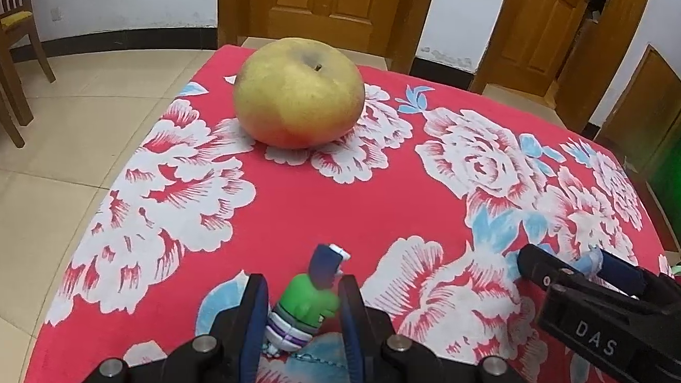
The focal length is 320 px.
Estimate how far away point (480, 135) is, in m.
0.242
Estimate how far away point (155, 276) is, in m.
0.133
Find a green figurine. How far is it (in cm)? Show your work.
Location: (305, 310)
Endpoints: (285, 288), (329, 318)
Apparent size = √((329 − 285)² + (318 − 288)²) = 53 px
Actual size ≈ 2.1 cm
Depth = focal length × actual size / apparent size = 320 × 2.1 / 53 = 12.7 cm
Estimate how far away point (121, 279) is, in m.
0.129
